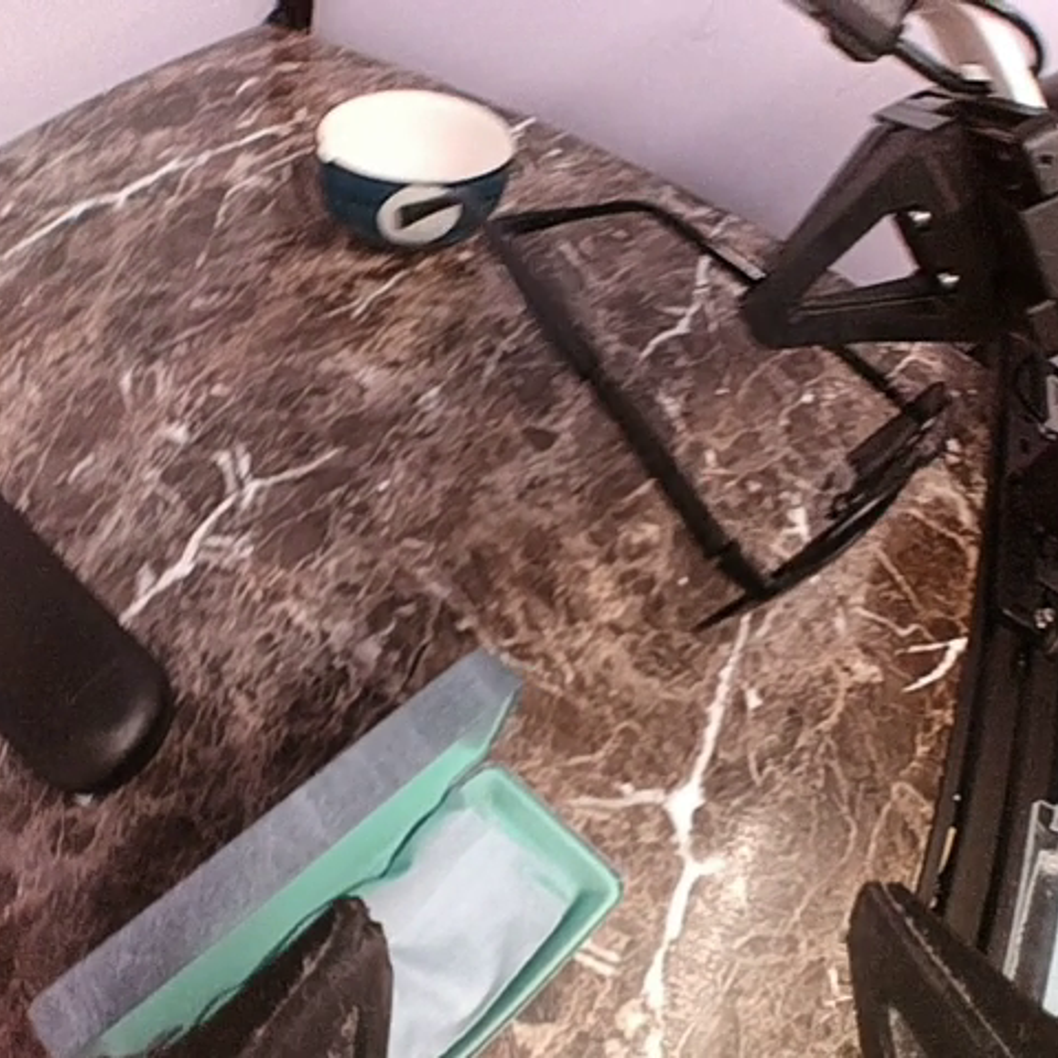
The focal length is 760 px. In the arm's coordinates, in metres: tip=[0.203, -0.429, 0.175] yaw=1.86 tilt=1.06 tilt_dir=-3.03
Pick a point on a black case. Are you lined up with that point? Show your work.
Black case: at (29, 629)
Where the gripper would land, going straight down: (475, 967)
Error right in the picture ≈ -0.167 m
Error up in the picture ≈ 0.082 m
Picture right, in the arm's axes = (cos(yaw), sin(yaw)) = (cos(1.86), sin(1.86)) = (-0.285, 0.958)
Picture up, in the arm's axes = (-sin(yaw), cos(yaw)) = (-0.958, -0.285)
Move = error right · picture right + error up · picture up = -0.167 · (-0.285, 0.958) + 0.082 · (-0.958, -0.285) = (-0.031, -0.183) m
New position = tip + move = (0.203, -0.429) + (-0.031, -0.183) = (0.172, -0.612) m
Distance to move = √((-0.031)² + (-0.183)²) = 0.186 m
Lined up (within 0.02 m)? 0.186 ≥ 0.02, so no
